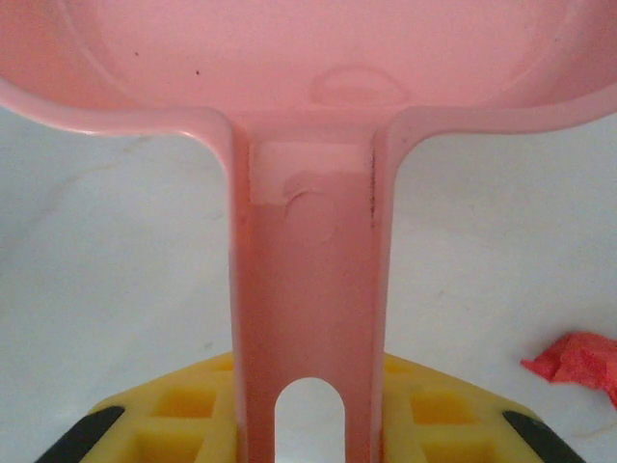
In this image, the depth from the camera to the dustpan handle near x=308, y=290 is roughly 63 mm.
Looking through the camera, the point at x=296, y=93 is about 89 mm away.
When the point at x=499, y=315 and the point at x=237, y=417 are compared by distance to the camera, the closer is the point at x=237, y=417.
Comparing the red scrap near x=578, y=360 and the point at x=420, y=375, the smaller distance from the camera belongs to the point at x=420, y=375.
